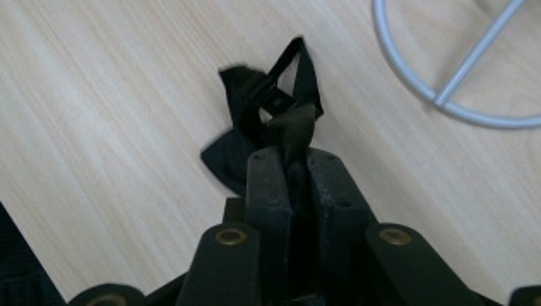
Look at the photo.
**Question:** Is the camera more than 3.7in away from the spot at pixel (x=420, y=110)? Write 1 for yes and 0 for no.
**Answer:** 1

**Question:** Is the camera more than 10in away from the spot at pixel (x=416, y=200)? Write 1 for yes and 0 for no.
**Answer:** 0

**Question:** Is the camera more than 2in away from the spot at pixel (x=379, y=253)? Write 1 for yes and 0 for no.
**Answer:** 1

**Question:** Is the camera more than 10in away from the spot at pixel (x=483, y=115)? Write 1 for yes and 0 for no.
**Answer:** 0

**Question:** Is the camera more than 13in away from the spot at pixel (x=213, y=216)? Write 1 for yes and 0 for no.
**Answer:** 0

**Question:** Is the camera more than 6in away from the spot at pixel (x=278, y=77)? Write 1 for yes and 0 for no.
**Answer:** 1

